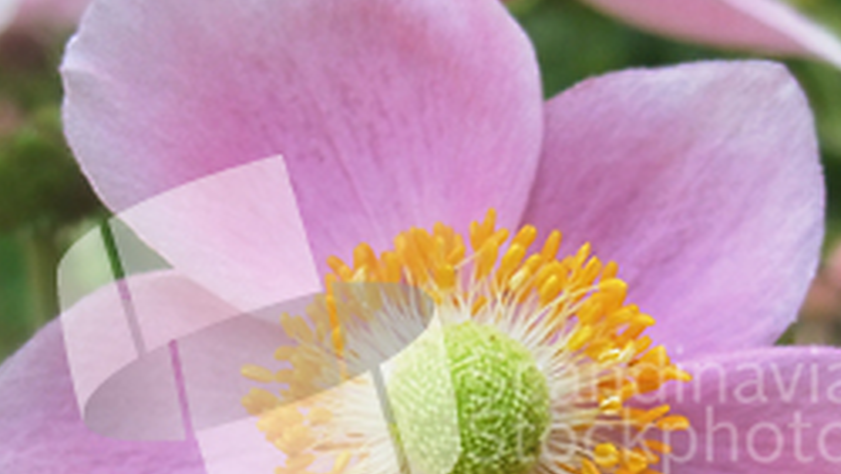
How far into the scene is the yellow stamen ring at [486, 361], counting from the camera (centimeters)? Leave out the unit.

13.7

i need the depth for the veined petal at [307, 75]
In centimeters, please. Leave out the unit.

13.2

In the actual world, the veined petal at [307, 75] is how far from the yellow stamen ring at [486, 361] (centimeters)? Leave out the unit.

2.1

